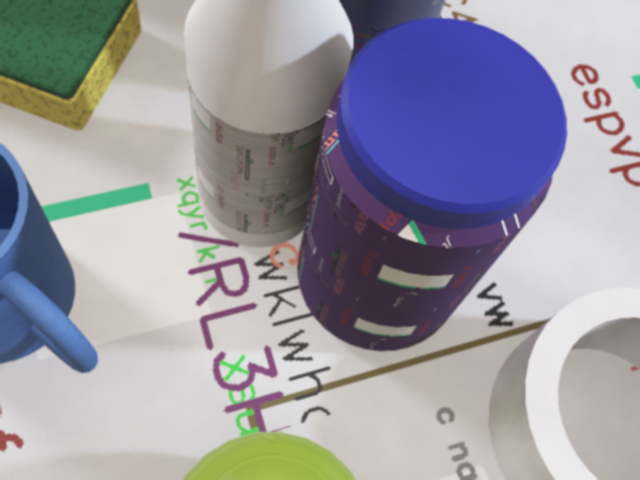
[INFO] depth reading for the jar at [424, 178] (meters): 0.222
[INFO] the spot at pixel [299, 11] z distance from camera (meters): 0.238
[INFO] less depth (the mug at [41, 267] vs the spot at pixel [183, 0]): mug at [41, 267]
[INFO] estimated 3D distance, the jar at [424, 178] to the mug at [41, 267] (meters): 0.157
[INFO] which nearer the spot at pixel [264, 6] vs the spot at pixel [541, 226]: spot at pixel [264, 6]
